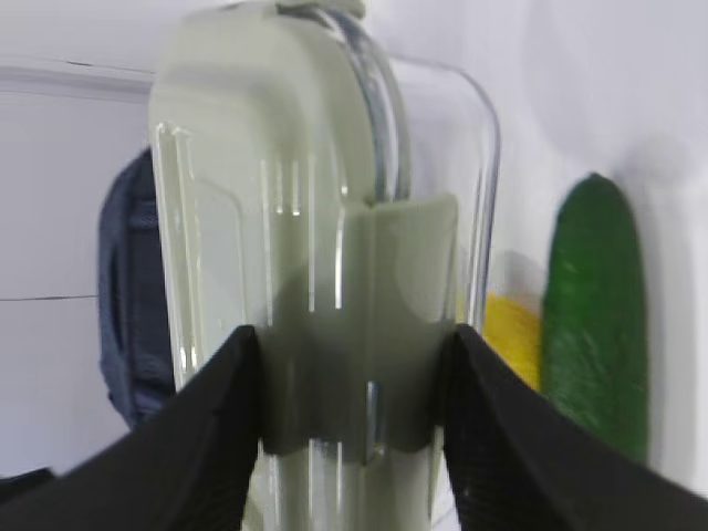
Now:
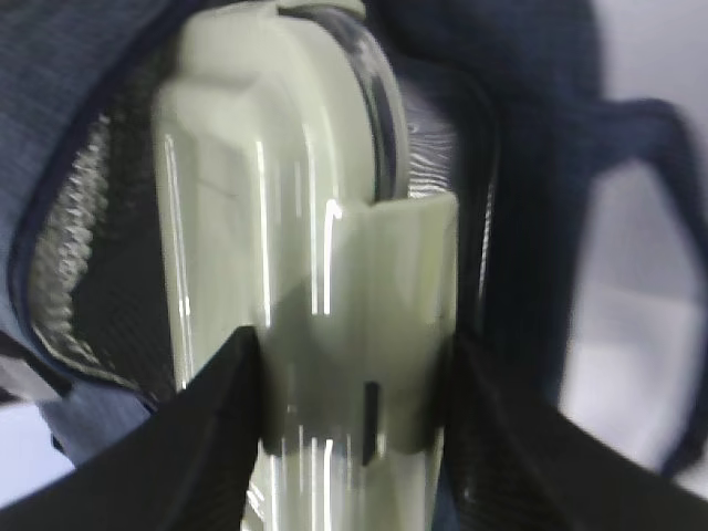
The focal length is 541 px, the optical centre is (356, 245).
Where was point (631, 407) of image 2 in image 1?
hidden
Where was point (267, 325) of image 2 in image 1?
moved
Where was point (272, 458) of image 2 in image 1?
moved
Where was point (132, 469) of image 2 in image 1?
on the gripper
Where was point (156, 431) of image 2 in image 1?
on the gripper
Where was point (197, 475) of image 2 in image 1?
on the gripper
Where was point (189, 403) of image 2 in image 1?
on the gripper
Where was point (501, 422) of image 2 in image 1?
on the gripper
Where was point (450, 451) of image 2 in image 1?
on the gripper
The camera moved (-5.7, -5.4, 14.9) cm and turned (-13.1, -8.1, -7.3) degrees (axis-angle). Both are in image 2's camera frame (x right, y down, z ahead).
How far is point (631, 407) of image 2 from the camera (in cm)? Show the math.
Match in image 1: hidden, so can't triangulate
Depth ≈ 27.0 cm
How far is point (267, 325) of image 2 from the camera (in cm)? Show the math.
Match in image 1: it moved, so can't triangulate
Depth ≈ 10.0 cm
